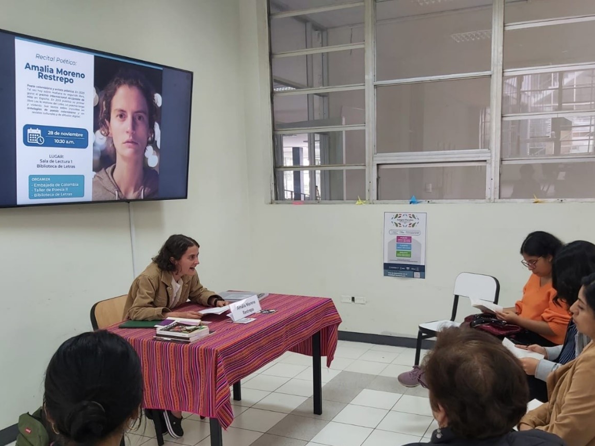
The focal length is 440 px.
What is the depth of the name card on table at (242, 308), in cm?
243.9
